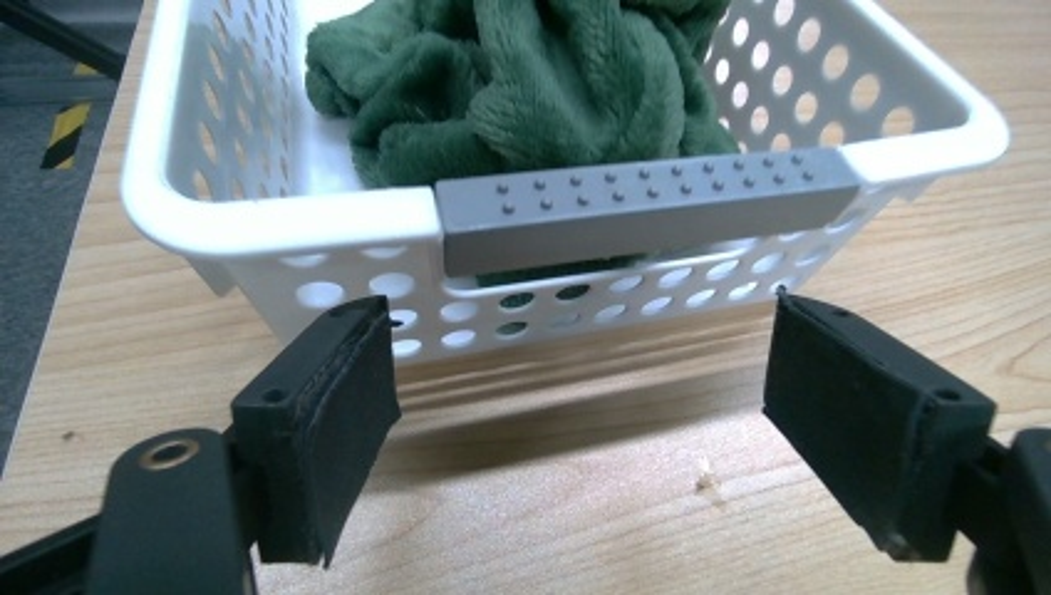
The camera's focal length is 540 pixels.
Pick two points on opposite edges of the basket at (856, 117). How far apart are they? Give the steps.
True size ~ 15.0 cm
Opposite edges: (122, 180), (933, 180)
Size in pixels = 933 - 122 = 811 px
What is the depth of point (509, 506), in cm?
13.5
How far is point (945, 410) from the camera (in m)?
0.064
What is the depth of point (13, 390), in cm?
74.1
